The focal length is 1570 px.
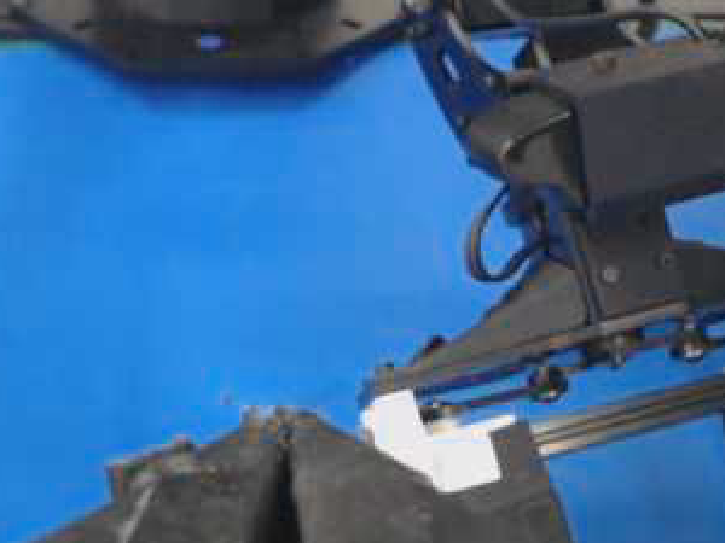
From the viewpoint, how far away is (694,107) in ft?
1.257

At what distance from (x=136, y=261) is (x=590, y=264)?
26.7 centimetres

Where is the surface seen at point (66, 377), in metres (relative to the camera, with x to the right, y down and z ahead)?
(-0.107, 0.038, 0.566)

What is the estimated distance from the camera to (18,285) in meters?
0.607

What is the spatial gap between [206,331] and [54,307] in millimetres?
60

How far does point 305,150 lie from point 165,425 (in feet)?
0.633

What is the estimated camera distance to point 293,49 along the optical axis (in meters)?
0.748

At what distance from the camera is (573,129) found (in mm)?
388

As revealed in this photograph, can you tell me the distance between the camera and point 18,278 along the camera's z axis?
0.612m

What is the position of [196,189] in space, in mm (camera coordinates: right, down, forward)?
(-70, -35, 671)

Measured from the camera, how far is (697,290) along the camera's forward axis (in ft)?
1.350

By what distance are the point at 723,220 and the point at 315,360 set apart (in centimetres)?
20.3

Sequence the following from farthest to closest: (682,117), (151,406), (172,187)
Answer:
(172,187)
(151,406)
(682,117)

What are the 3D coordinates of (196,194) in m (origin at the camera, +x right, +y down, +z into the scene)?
(-0.070, -0.033, 0.667)

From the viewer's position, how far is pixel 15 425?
0.541 metres

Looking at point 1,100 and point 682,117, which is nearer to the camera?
point 682,117

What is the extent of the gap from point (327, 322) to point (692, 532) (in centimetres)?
16.3

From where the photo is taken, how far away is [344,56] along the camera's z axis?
30.16 inches

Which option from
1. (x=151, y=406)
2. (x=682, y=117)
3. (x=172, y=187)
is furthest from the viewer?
(x=172, y=187)

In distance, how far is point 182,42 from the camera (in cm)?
74.6

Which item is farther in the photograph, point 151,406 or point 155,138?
point 155,138

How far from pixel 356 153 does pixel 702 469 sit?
0.230 meters

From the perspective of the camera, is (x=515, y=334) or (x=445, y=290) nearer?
(x=515, y=334)
